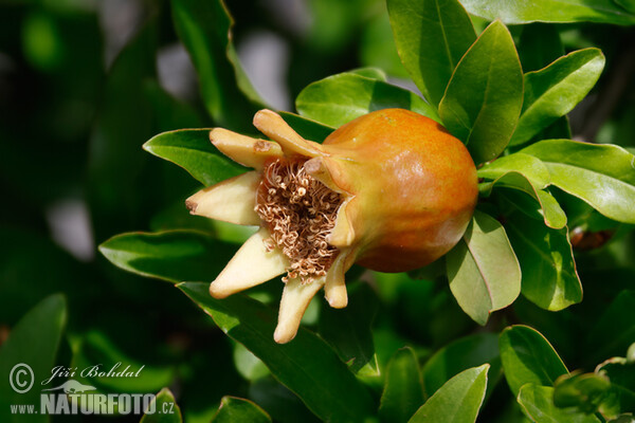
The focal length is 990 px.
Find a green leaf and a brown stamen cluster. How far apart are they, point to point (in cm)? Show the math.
Green leaf: pixel (485, 94), depth ≈ 19.7 cm
Brown stamen cluster: pixel (298, 217), depth ≈ 19.7 cm
Offset in the image plane ≈ 4.5 cm
Depth offset = 19.7 − 19.7 = 0.0 cm
Distance = √(offset in the image plane² + depth offset²) = √(4.5² + 0.0²) = 4.5 cm
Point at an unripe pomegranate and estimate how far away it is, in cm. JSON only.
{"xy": [339, 204], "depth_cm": 19.1}
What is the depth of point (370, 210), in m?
0.181
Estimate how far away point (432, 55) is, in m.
0.208
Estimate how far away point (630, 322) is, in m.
0.221
